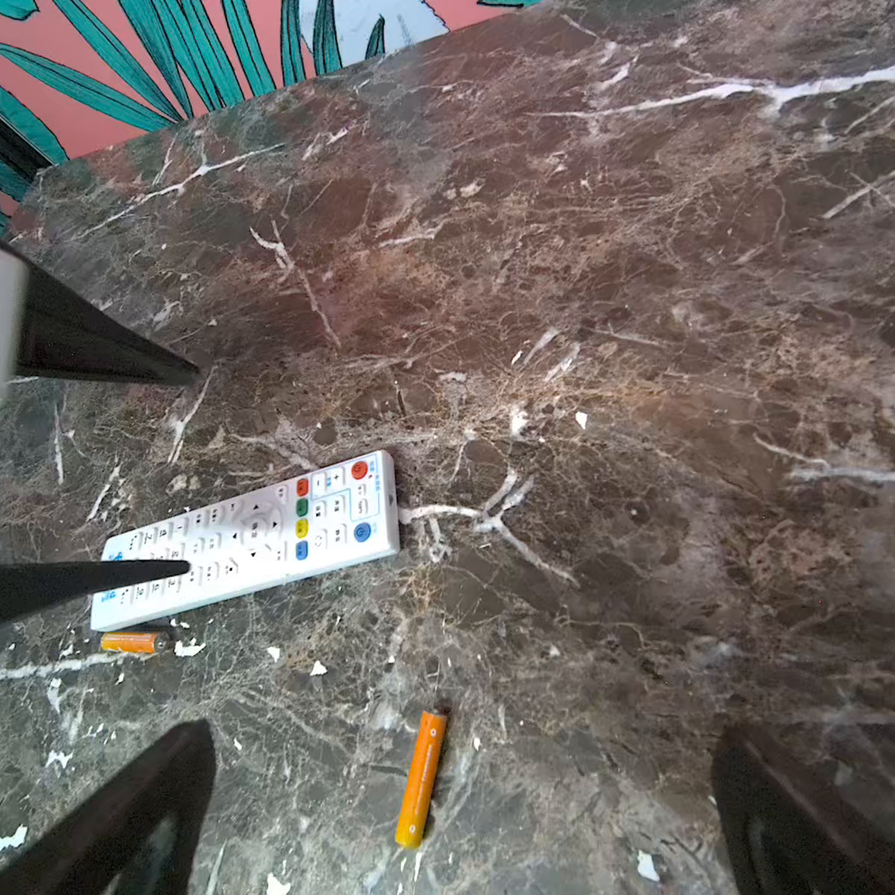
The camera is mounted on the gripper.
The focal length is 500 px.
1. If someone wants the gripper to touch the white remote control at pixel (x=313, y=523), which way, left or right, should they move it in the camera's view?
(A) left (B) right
A
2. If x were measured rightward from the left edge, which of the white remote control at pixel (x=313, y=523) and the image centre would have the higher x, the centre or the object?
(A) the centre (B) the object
A
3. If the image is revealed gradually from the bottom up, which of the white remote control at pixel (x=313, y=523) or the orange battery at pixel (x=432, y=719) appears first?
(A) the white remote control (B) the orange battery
B
